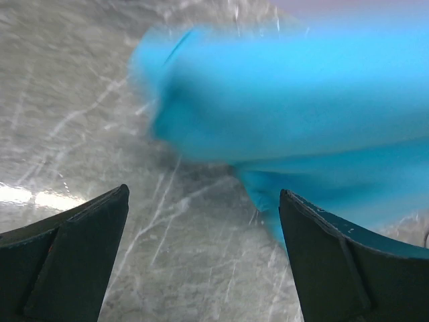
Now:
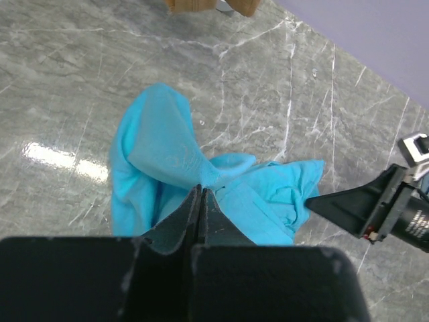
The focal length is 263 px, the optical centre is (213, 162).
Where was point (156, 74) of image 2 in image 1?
[100, 33]
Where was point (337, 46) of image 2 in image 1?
[278, 9]
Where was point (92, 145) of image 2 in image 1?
[36, 101]
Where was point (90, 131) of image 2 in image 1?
[32, 87]
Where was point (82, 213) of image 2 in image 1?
[32, 171]
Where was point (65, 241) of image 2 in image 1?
on the gripper
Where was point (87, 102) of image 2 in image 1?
[26, 59]
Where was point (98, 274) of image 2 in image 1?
on the gripper
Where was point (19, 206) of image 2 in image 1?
out of view
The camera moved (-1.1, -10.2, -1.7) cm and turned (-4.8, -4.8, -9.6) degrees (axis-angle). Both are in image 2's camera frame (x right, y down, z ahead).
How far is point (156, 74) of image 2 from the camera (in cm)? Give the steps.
Same point in image 1: (100, 33)
Lens distortion: small
Without the rotation = (100, 33) rotated by (4.8, 4.8, 9.6) degrees = (145, -7)
Parallax in y = -7 - 74 = -81 px
Pixels from centre = -7 - 162 = -169 px
Depth = (focal length * move down - pixels from centre * move ahead) / parallax = (263 * (-10.2) - (-169) * (-1.7)) / (-81) = (-2682.6 - 287.3) / (-81) = -2969.9 / (-81) = 36.7 cm
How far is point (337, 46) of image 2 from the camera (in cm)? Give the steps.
Same point in image 1: (278, 9)
Lens distortion: small
Without the rotation = (278, 9) rotated by (4.8, 4.8, 9.6) degrees = (335, -11)
Parallax in y = -11 - 46 = -57 px
Pixels from centre = -11 - 162 = -173 px
Depth = (focal length * move down - pixels from centre * move ahead) / parallax = (263 * (-10.2) - (-173) * (-1.7)) / (-57) = (-2682.6 - 294.1) / (-57) = -2976.7 / (-57) = 52.2 cm
